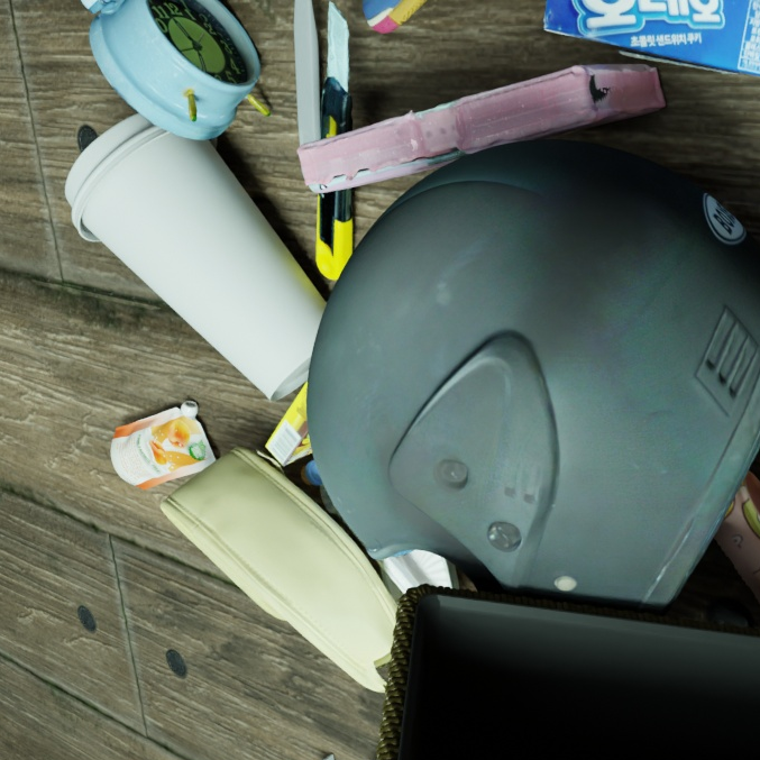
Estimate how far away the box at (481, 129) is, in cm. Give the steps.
Edges: (300, 171), (660, 78)
True size across the view ≈ 23.4 cm
Size in the image = √((660 - 300)² + (171 - 78)²) = 372 px
Focal length ≈ 1030 px
Depth = focal length · true size / size in the image = 1030 · 23.4 / 372 = 64.8 cm
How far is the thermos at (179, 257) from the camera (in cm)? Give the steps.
Edges: (76, 159), (310, 362)
True size across the view ≈ 24.4 cm
Size in the image = √((310 - 76)² + (362 - 159)²) = 310 px
Depth = focal length · true size / size in the image = 1030 · 24.4 / 310 = 81.1 cm
